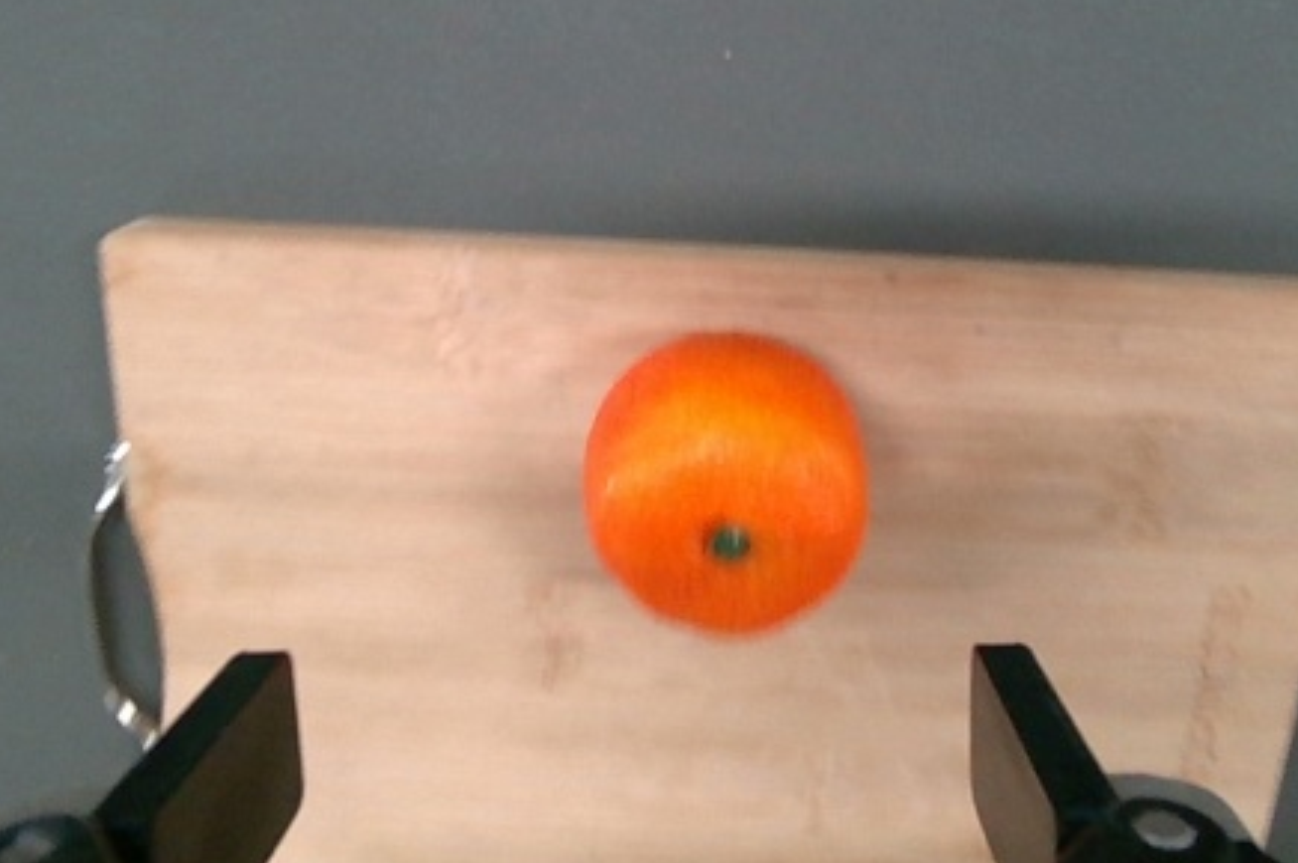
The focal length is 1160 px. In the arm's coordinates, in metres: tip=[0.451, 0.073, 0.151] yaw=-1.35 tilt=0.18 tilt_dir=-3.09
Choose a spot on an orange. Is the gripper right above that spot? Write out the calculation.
Orange: pixel (724, 459)
Where the gripper would land: (675, 464)
Error right in the picture ≈ 0.010 m
Error up in the picture ≈ 0.001 m
Picture right, in the arm's axes = (cos(yaw), sin(yaw)) = (cos(-1.35), sin(-1.35)) = (0.219, -0.976)
Picture up, in the arm's axes = (-sin(yaw), cos(yaw)) = (0.976, 0.219)
Move = error right × picture right + error up × picture up = 0.010 × (0.219, -0.976) + 0.001 × (0.976, 0.219) = (0.003, -0.010) m
Goal = tip + move = (0.451, 0.073) + (0.003, -0.010) = (0.454, 0.063) m
Distance to move = √(0.003² + (-0.010)²) = 0.010 m
Lined up (within 0.02 m)? 0.010 < 0.02, so yes
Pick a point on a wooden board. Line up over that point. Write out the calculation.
Wooden board: pixel (573, 787)
Where the gripper would land: (675, 464)
Error right in the picture ≈ -0.038 m
Error up in the picture ≈ -0.128 m
Picture right, in the arm's axes = (cos(yaw), sin(yaw)) = (cos(-1.35), sin(-1.35)) = (0.219, -0.976)
Picture up, in the arm's axes = (-sin(yaw), cos(yaw)) = (0.976, 0.219)
Move = error right × picture right + error up × picture up = -0.038 × (0.219, -0.976) + (-0.128) × (0.976, 0.219) = (-0.133, 0.009) m
Goal = tip + move = (0.451, 0.073) + (-0.133, 0.009) = (0.318, 0.082) m
Distance to move = √((-0.133)² + 0.009²) = 0.133 m
Lined up to begin with (within 0.02 m)? 0.133 ≥ 0.02, so no
